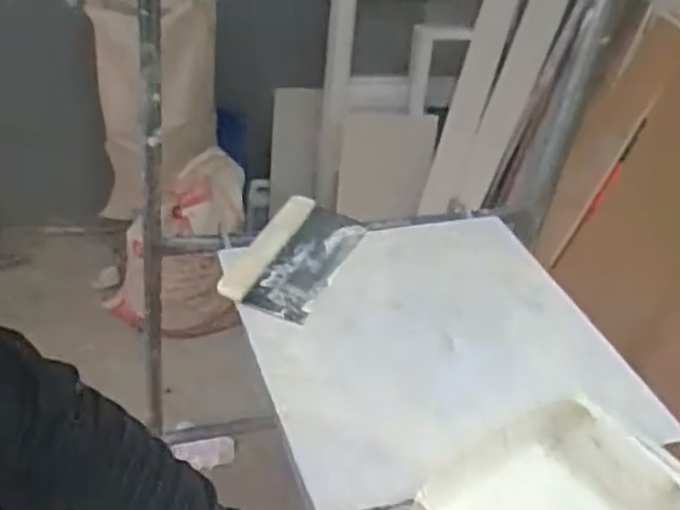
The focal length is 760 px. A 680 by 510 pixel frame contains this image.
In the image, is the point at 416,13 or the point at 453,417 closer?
the point at 453,417

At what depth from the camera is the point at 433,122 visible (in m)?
2.39

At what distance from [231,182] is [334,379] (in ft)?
4.46

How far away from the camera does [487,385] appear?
0.88m

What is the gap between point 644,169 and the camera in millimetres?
1732

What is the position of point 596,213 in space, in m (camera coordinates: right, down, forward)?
(0.611, -0.100, 1.875)

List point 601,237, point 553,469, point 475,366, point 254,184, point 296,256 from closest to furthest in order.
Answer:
point 553,469 → point 475,366 → point 296,256 → point 601,237 → point 254,184

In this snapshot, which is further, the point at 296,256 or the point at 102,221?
the point at 102,221

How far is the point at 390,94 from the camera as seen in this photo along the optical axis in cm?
238.9

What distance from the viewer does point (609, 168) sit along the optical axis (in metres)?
1.83

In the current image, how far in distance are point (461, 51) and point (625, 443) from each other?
1728mm

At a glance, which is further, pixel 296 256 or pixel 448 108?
pixel 448 108

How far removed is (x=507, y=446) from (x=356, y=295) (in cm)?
29.9

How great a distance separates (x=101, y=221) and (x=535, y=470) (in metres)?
2.04

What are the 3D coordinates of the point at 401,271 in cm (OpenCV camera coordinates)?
(8.2, 2.3, 104.3)

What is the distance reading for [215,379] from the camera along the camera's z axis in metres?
2.36

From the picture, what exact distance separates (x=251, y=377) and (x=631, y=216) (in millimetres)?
1183

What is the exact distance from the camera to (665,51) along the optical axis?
5.491 ft

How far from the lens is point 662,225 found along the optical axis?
1.67 metres

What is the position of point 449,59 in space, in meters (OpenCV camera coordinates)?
(0.325, -0.583, 2.307)

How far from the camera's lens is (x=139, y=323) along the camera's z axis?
223.4 centimetres

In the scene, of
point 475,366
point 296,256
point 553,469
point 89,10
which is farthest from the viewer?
point 89,10

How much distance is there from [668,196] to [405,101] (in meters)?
0.93
